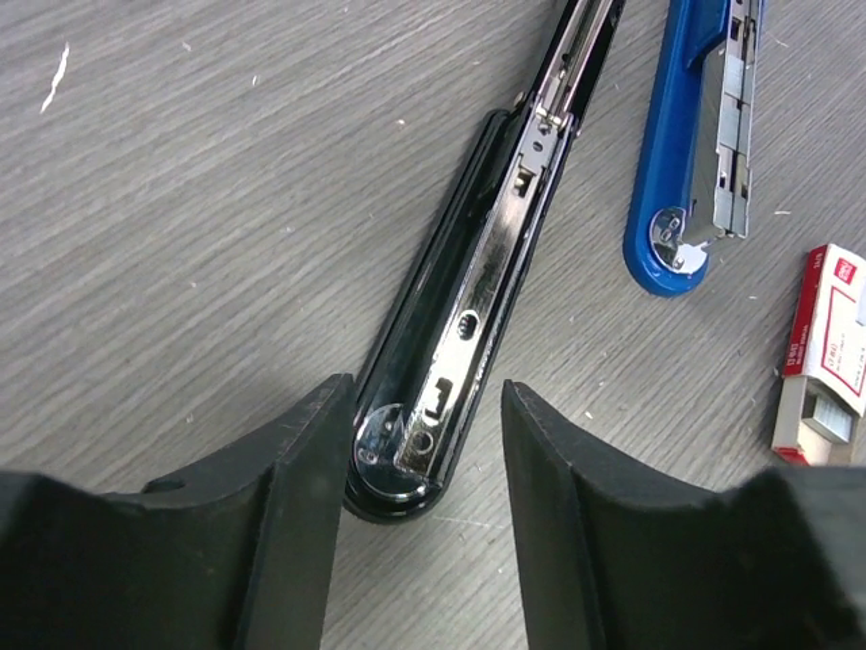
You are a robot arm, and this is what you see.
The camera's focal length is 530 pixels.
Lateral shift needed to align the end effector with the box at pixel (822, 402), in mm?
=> right: 166
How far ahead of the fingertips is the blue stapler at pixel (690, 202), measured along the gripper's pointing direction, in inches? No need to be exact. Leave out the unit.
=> 3
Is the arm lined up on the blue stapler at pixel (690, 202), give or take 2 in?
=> No
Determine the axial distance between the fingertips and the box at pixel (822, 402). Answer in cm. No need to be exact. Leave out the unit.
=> 3
